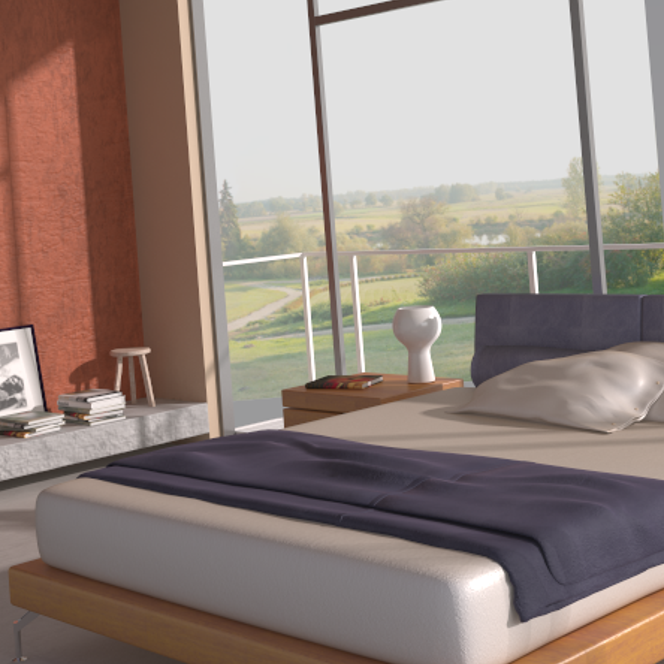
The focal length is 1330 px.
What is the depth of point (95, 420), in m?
7.52
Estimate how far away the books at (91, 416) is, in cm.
751.5
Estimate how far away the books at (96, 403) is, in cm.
753.3
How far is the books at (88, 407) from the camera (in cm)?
753.2
